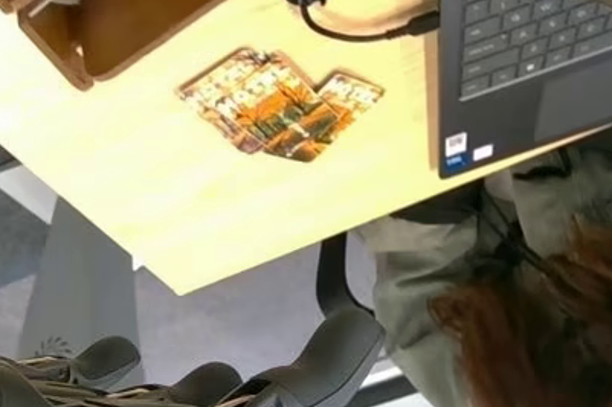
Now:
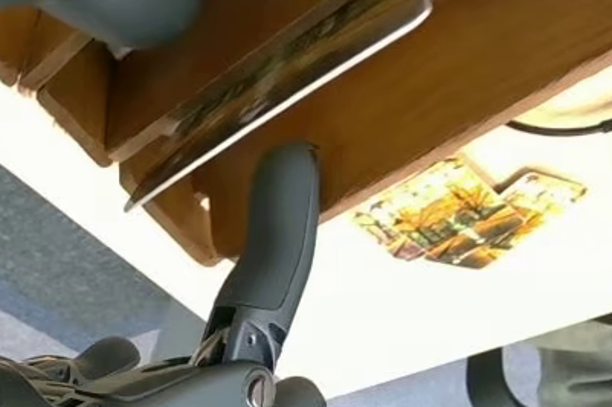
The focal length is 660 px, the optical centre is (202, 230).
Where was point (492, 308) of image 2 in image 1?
[324, 199]
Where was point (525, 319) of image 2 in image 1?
[352, 209]
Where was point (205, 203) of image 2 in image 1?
[79, 50]
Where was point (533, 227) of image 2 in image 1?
[346, 124]
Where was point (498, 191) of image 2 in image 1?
[315, 90]
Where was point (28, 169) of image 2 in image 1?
out of view
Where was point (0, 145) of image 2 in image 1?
out of view
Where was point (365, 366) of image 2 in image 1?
[222, 258]
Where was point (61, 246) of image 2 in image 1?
out of view
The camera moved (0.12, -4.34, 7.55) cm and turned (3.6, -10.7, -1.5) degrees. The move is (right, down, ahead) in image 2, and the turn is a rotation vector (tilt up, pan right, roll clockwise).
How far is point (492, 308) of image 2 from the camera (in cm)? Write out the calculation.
Match in image 1: (324, 199)
Lens distortion: small
With the camera's turn undone = (324, 199) rotated by (-3.6, 10.7, 1.5) degrees = (458, 245)
Parallax in y = 245 − 308 = -63 px
Pixels from centre = 245 − 230 = 15 px
Depth = (focal length × move down − pixels from centre × move ahead) ÷ parallax = (660 × (-4.34) − 15 × 7.55) ÷ (-63) = (-2864.4 − 113.25) ÷ (-63) = -2977.65 ÷ (-63) = 47.3 cm
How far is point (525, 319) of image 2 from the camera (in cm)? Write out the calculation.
Match in image 1: (352, 209)
Lens distortion: small
With the camera's turn undone = (352, 209) rotated by (-3.6, 10.7, 1.5) degrees = (489, 256)
Parallax in y = 256 − 319 = -63 px
Pixels from centre = 256 − 230 = 26 px
Depth = (focal length × move down − pixels from centre × move ahead) ÷ parallax = (660 × (-4.34) − 26 × 7.55) ÷ (-63) = (-2864.4 − 196.3) ÷ (-63) = -3060.7 ÷ (-63) = 48.6 cm
